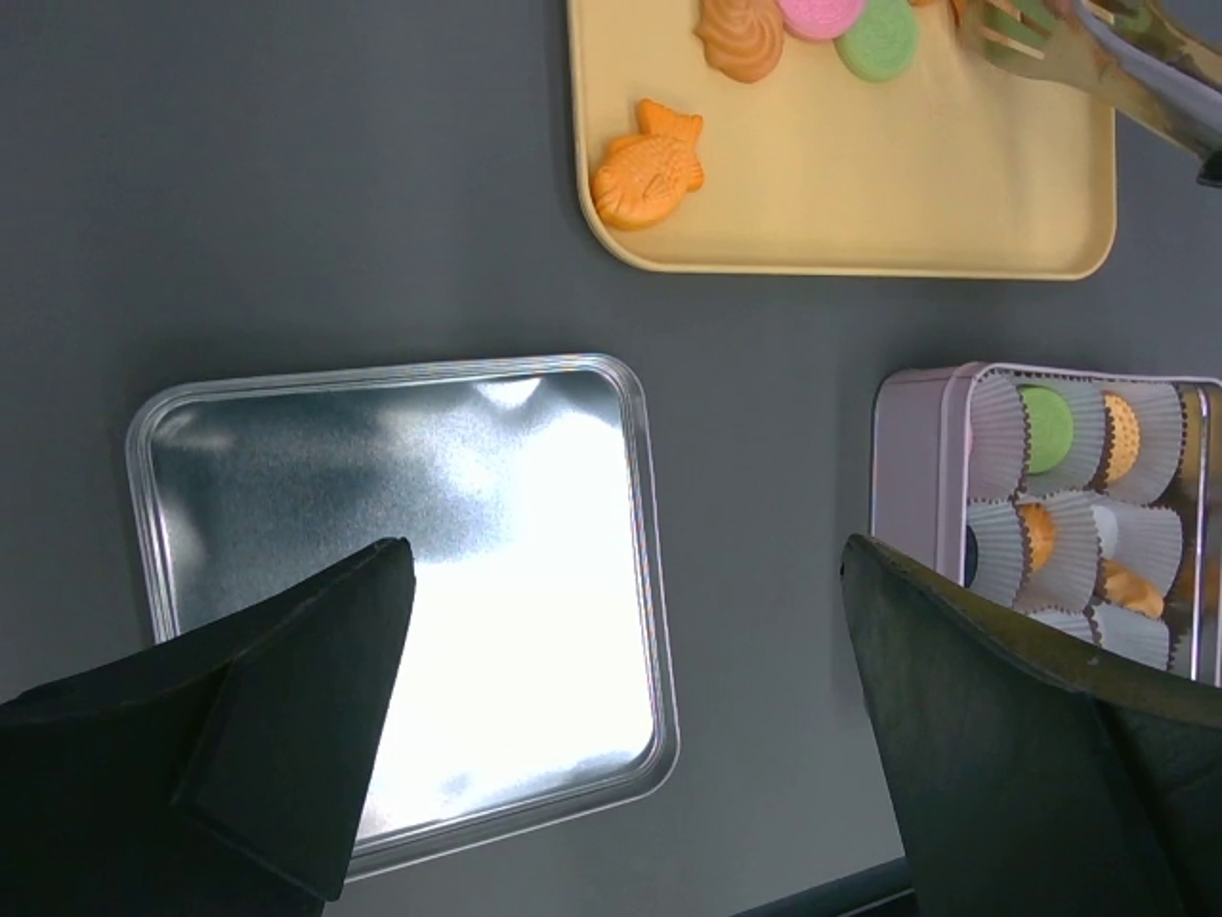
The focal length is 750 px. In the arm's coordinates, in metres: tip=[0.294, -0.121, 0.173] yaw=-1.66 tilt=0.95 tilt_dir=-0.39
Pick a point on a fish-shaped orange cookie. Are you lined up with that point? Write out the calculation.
Fish-shaped orange cookie: pixel (646, 172)
Where the gripper would land if lowered vertically: (480, 514)
Error right in the image ≈ 0.061 m
Error up in the image ≈ 0.134 m
Image right, in the arm's axes = (cos(yaw), sin(yaw)) = (cos(-1.66), sin(-1.66)) = (-0.089, -0.996)
Image up, in the arm's axes = (-sin(yaw), cos(yaw)) = (0.996, -0.089)
Move = error right × image right + error up × image up = 0.061 × (-0.089, -0.996) + 0.134 × (0.996, -0.089) = (0.128, -0.073) m
Target = tip + move = (0.294, -0.121) + (0.128, -0.073) = (0.422, -0.194) m
Distance to move = √(0.128² + (-0.073)²) = 0.147 m
Lined up (within 0.02 m)? 0.147 ≥ 0.02, so no
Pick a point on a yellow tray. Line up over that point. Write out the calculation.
Yellow tray: pixel (957, 170)
Where the gripper would land if lowered vertically: (480, 514)
Error right in the image ≈ 0.240 m
Error up in the image ≈ 0.167 m
Image right, in the arm's axes = (cos(yaw), sin(yaw)) = (cos(-1.66), sin(-1.66)) = (-0.089, -0.996)
Image up, in the arm's axes = (-sin(yaw), cos(yaw)) = (0.996, -0.089)
Move = error right × image right + error up × image up = 0.240 × (-0.089, -0.996) + 0.167 × (0.996, -0.089) = (0.145, -0.254) m
Target = tip + move = (0.294, -0.121) + (0.145, -0.254) = (0.439, -0.375) m
Distance to move = √(0.145² + (-0.254)²) = 0.292 m
Lined up before moving (within 0.02 m)? 0.292 ≥ 0.02, so no
